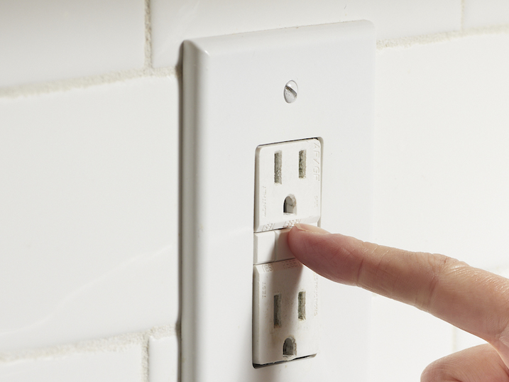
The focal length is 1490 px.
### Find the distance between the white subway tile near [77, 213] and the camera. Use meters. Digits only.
0.427

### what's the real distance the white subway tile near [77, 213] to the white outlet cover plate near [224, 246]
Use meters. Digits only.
0.046

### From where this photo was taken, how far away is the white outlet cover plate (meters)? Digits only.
0.447

